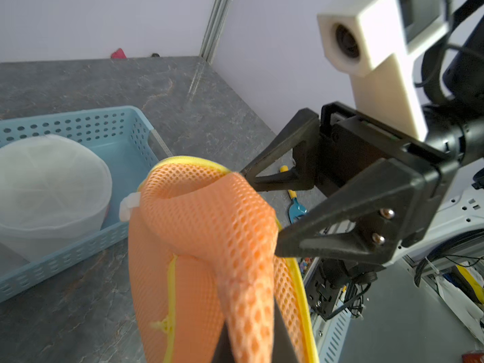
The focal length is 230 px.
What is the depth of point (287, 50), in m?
0.71
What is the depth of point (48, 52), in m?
0.53
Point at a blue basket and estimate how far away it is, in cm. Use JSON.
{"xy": [116, 132], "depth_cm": 46.8}
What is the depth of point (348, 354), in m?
0.46
